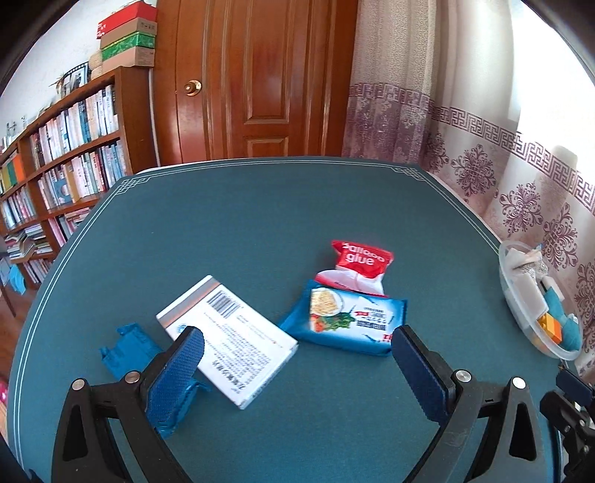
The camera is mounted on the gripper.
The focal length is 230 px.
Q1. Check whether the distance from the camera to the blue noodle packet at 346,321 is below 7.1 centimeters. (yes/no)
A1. no

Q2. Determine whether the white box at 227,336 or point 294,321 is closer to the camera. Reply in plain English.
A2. the white box at 227,336

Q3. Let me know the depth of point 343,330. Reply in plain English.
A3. Estimated at 16.5 centimeters.

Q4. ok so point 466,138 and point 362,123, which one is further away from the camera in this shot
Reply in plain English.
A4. I think point 362,123.

